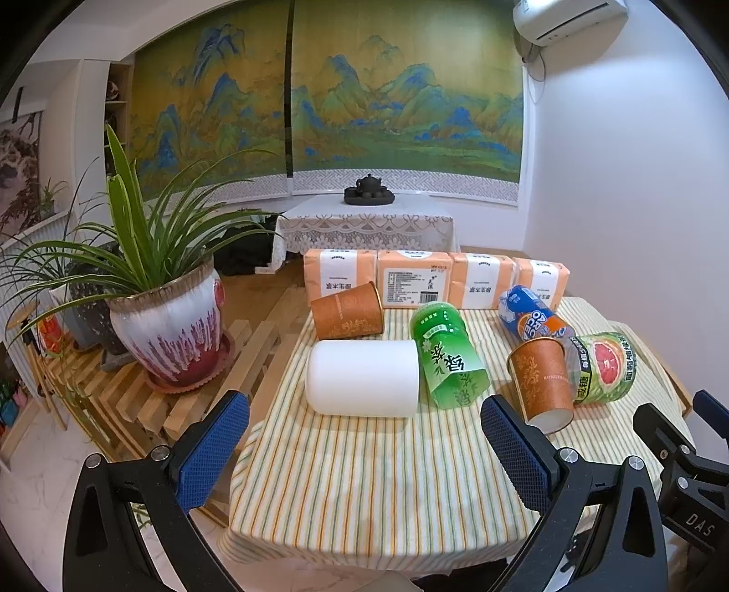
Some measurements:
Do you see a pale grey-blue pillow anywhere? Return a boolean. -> false
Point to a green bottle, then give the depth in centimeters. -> 449,360, 25.6 cm
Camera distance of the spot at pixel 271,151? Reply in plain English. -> About 142.7 cm.
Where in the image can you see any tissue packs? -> 410,280
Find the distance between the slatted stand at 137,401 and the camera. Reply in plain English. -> Roughly 28.2 cm.
